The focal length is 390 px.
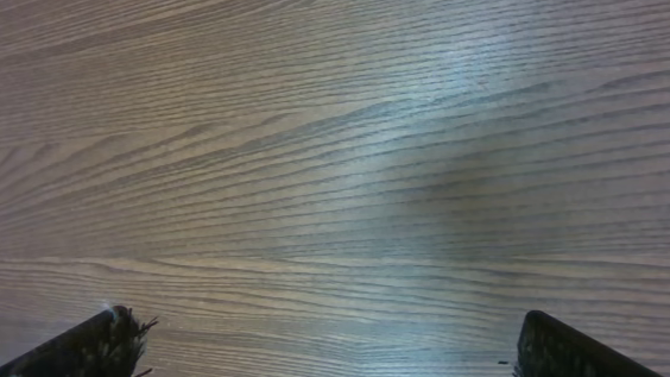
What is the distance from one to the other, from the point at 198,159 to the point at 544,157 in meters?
0.27

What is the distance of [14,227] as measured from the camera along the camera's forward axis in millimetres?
417

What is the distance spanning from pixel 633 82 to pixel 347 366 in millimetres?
295

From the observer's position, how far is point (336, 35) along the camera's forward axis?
0.29m

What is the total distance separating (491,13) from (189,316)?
36.0 centimetres

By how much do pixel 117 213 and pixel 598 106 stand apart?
41.2 cm

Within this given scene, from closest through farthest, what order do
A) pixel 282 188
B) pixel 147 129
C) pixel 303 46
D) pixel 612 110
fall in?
pixel 612 110
pixel 303 46
pixel 282 188
pixel 147 129

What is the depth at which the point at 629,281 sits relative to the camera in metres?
0.26

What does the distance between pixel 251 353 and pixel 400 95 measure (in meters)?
0.26

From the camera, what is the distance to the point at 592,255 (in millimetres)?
263

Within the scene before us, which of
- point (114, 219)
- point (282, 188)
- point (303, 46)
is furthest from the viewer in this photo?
point (114, 219)

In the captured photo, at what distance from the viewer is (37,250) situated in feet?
1.35

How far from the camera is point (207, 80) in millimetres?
326

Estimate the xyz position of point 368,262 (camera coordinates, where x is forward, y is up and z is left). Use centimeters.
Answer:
(30.9, -5.9, -2.7)

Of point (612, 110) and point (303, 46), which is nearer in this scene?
point (612, 110)

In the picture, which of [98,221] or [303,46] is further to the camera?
[98,221]

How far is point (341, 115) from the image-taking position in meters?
0.30

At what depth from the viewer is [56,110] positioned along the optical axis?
14.88 inches

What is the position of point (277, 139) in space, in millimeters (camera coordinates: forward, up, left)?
(316, 40, 47)

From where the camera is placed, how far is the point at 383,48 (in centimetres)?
28.2

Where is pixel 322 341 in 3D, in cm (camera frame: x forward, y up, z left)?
(33.1, -13.2, 1.1)

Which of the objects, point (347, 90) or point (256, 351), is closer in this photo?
point (347, 90)

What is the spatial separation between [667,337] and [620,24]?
8.18 inches
